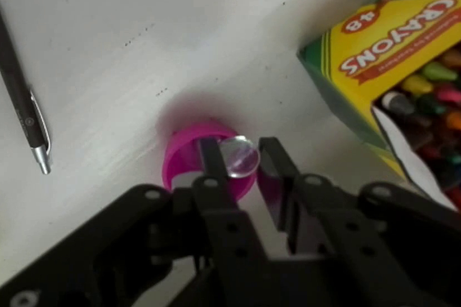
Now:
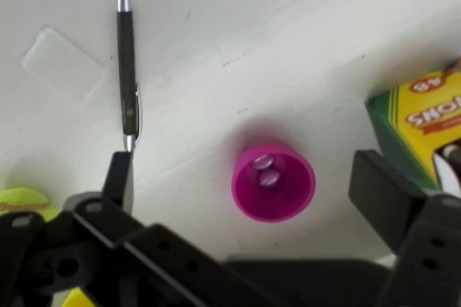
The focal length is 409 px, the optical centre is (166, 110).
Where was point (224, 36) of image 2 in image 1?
[118, 10]
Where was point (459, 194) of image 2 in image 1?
[406, 150]
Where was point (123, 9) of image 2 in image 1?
out of view
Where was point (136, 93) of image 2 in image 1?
[32, 98]
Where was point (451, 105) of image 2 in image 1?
[386, 42]
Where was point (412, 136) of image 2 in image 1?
[347, 87]
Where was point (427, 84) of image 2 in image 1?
[360, 21]
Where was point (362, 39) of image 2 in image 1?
out of view
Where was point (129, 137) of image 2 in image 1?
[37, 149]
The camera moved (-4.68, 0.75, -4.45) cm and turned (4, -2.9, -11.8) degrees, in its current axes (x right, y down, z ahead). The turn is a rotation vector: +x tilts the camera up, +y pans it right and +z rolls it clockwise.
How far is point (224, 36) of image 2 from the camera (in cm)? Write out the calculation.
Match in image 1: (118, 10)
Lens distortion: small
Without the rotation = (118, 10) rotated by (-4, 2.9, 11.8) degrees = (157, 34)
Shift in x = 157 - 224 = -67 px
Pixels from centre = 157 - 166 = -9 px
Depth = (focal length * move right - pixels from centre * move ahead) / shift = (409 * (-4.68) - (-9) * (-4.45)) / (-67) = (-1914.12 - 40.05) / (-67) = -1954.17 / (-67) = 29.2 cm
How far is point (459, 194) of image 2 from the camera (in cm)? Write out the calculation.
Match in image 1: (406, 150)
Lens distortion: small
Without the rotation = (406, 150) rotated by (-4, 2.9, 11.8) degrees = (421, 233)
Shift in y = 233 - 194 = 39 px
Pixels from centre = 233 - 110 = 123 px
Depth = (focal length * move down - pixels from centre * move ahead) / shift = (409 * 0.75 - 123 * (-4.45)) / 39 = (306.75 - (-547.35)) / 39 = 854.1 / 39 = 21.9 cm
